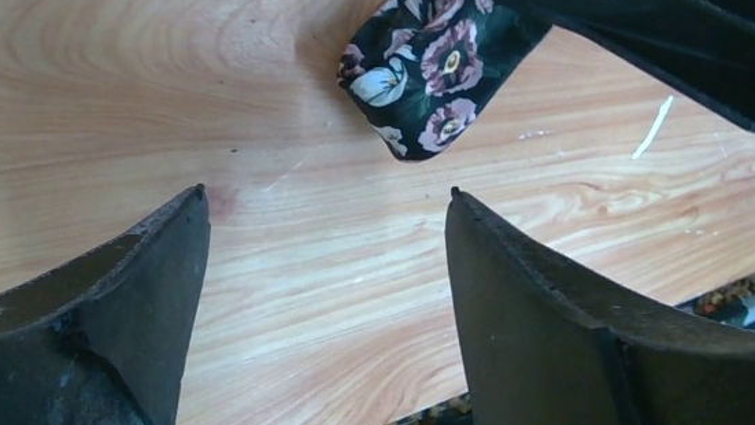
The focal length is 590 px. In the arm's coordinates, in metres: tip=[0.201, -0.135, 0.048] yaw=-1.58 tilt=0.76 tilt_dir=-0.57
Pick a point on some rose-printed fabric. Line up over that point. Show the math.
Rose-printed fabric: at (440, 44)
Where the gripper would land: (266, 155)
Offset right in the image ≈ 0.041 m
Offset up in the image ≈ 0.036 m
Image right, in the arm's axes = (cos(yaw), sin(yaw)) = (cos(-1.58), sin(-1.58)) = (-0.009, -1.000)
Image up, in the arm's axes = (-sin(yaw), cos(yaw)) = (1.000, -0.009)
Move = offset right · image right + offset up · image up = 0.041 · (-0.009, -1.000) + 0.036 · (1.000, -0.009) = (0.036, -0.041) m
Goal = tip + move = (0.201, -0.135) + (0.036, -0.041) = (0.237, -0.176) m
Length of the move = √(0.036² + (-0.041)²) = 0.055 m
Lined up to begin with (within 0.02 m)? 0.055 ≥ 0.02, so no
